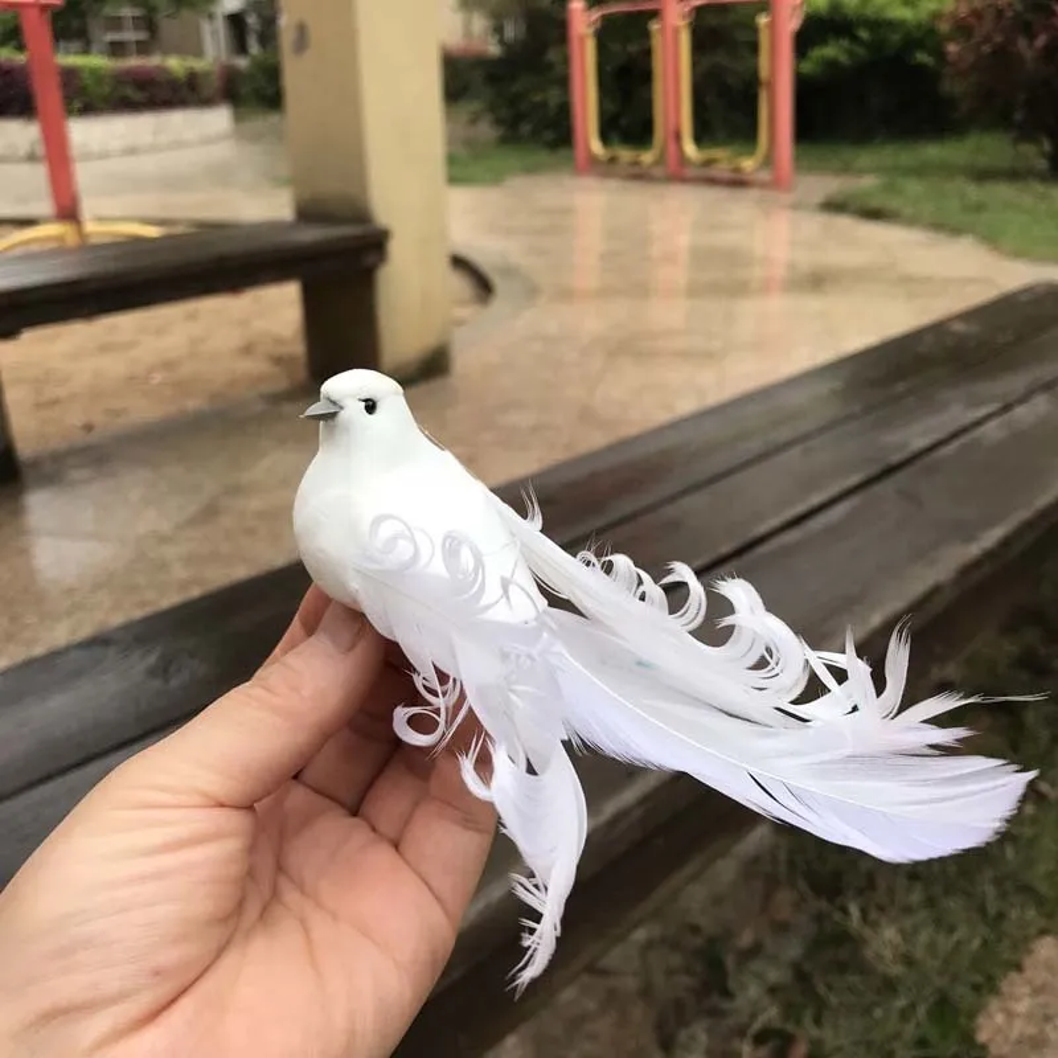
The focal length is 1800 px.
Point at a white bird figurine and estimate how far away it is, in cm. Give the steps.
Position in the image: (611, 667)
Endpoints: (294, 508), (971, 847)
Size in pixels = sqrt((971 - 294)**2 + (847 - 508)**2) = 757 px
True size ~ 17.0 cm
Distance from the camera = focal length * true size / size in pixels = 1800 * 17.0 / 757 = 40.4 cm
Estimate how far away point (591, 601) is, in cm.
42.7
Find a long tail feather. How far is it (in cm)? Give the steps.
Position in the image: (795, 765)
Endpoints: (561, 685), (1005, 820)
Size in pixels = sqrt((1005 - 561)**2 + (820 - 685)**2) = 464 px
True size ~ 10.5 cm
Distance from the camera = focal length * true size / size in pixels = 1800 * 10.5 / 464 = 40.7 cm
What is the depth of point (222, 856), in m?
0.378
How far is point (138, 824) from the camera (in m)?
0.371
